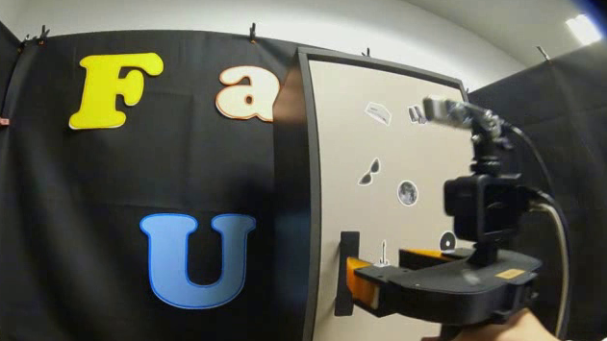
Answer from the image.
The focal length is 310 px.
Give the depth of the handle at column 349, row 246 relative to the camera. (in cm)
Roughly 46.3 cm.
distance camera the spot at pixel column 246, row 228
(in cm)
The camera is 87.3 cm from the spot at pixel column 246, row 228.
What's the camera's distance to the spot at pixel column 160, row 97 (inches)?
About 33.6 in from the camera.
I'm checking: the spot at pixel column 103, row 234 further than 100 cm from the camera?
No.
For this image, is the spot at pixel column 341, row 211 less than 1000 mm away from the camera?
Yes.
